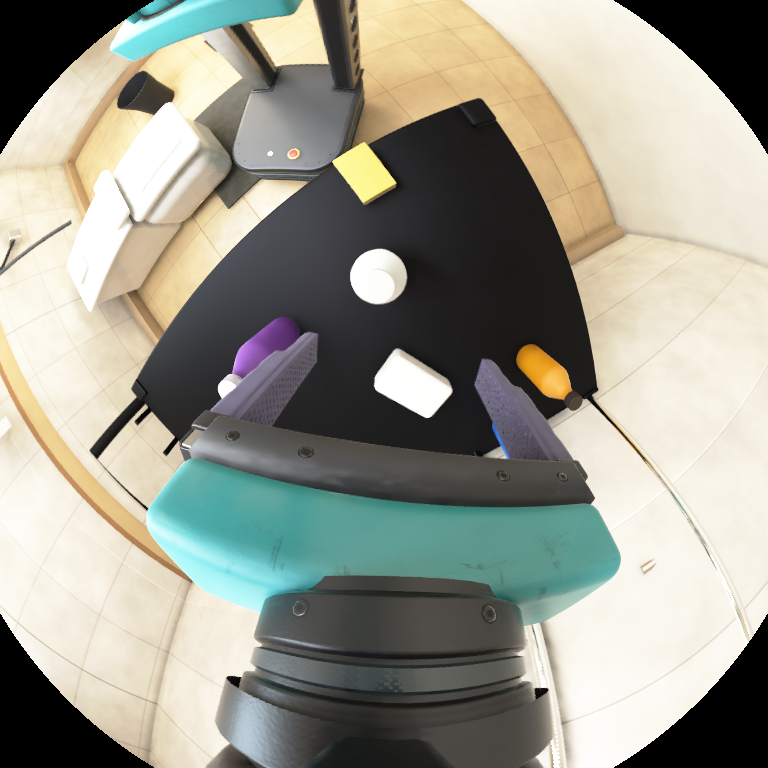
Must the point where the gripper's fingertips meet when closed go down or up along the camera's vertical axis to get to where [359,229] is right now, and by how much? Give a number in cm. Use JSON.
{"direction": "up", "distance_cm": 23.5}

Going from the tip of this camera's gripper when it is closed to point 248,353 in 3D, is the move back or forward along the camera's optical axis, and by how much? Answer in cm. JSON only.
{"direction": "forward", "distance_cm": 12.1}

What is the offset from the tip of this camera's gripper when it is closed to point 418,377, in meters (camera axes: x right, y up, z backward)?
(0.049, -0.008, -0.262)

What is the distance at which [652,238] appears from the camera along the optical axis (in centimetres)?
76.6

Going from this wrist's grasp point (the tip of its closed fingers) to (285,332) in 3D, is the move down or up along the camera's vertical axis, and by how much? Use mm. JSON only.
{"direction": "up", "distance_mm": 65}

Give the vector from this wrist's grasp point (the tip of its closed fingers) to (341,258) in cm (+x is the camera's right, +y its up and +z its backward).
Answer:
(-8.3, 19.2, -20.8)

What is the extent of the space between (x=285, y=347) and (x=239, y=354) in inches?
3.30

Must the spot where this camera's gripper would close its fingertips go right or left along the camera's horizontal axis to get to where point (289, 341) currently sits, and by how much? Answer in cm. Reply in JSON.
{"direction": "left", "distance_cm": 16.6}

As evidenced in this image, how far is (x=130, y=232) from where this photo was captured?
2.251 feet

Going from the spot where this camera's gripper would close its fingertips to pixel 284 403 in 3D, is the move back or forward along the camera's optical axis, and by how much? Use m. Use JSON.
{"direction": "back", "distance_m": 0.060}

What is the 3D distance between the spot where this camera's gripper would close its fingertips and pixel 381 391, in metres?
0.279

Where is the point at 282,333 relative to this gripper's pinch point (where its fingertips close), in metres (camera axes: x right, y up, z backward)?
(-0.174, 0.062, -0.199)

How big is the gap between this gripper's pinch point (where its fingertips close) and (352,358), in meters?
0.308

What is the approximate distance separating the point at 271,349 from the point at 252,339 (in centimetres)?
3.5

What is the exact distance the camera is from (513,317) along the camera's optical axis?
1.522 feet

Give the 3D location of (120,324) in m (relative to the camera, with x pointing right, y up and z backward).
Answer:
(-1.615, 0.365, -1.058)

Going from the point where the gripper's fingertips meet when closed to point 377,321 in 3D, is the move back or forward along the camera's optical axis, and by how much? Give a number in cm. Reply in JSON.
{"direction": "forward", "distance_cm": 26.4}

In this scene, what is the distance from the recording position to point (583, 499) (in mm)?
64

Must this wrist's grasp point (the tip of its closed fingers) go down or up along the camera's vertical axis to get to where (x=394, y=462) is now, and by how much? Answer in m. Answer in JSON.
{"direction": "down", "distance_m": 0.041}

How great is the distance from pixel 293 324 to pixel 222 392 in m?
0.208
